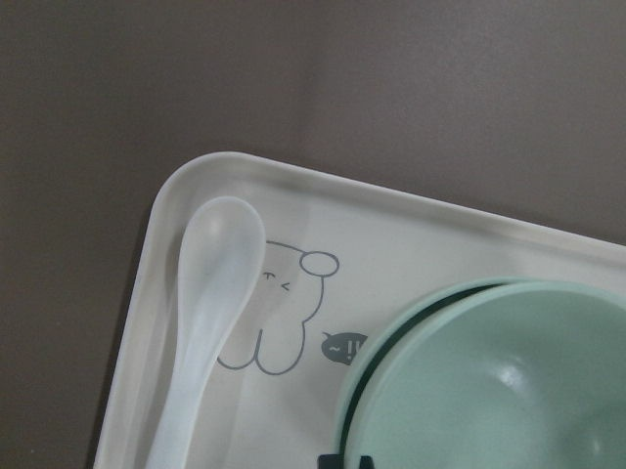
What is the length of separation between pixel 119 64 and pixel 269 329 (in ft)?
0.46

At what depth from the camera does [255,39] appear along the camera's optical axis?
8.59 inches

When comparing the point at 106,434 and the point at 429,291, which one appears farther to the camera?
the point at 429,291

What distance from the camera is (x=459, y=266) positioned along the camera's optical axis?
23.1 centimetres

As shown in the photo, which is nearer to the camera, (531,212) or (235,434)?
(235,434)

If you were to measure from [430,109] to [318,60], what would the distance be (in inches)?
2.43

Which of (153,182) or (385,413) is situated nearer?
(385,413)

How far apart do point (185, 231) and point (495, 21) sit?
0.19m

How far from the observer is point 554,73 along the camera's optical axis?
24.1 centimetres

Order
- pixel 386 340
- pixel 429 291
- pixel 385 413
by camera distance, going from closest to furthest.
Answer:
pixel 385 413
pixel 386 340
pixel 429 291

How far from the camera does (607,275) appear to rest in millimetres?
244

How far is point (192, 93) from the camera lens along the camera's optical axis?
0.702ft

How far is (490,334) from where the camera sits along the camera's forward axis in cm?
19.0

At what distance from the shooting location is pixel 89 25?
20.7 centimetres

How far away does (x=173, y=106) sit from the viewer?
0.699 feet

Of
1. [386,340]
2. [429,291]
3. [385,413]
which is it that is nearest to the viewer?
[385,413]

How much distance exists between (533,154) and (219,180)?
16.3 cm

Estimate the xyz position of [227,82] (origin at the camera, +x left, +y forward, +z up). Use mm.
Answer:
(41, 216, 74)

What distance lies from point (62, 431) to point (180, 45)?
18.6 centimetres

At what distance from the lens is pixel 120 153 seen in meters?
0.21

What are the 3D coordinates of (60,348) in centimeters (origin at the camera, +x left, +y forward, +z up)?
(11.5, 20.6, -5.0)

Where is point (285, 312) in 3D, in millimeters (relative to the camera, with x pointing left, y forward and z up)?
(14, 218, -36)

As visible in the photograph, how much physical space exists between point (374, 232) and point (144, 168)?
0.371ft
